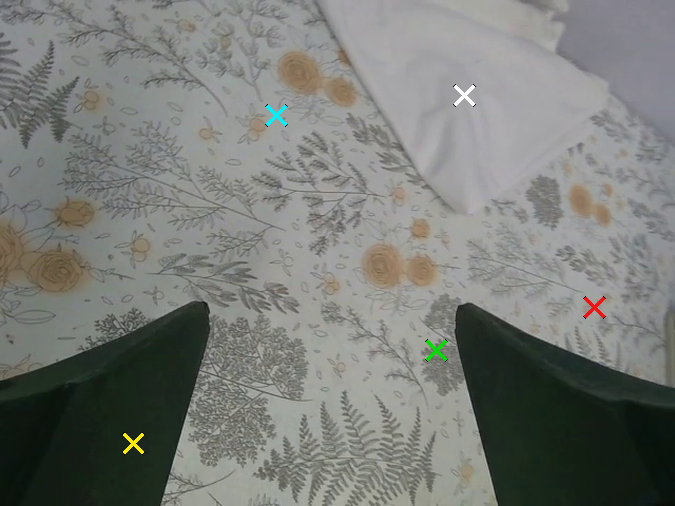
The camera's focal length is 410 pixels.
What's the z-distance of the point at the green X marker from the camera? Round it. 0.37 m.
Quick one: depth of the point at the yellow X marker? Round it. 0.10 m.
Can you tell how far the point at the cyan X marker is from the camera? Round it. 0.34 m.
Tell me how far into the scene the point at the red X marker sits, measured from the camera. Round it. 0.47 m.
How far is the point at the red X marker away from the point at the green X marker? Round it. 0.23 m.
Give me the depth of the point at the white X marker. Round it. 0.41 m.
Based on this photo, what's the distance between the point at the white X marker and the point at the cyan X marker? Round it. 0.20 m.
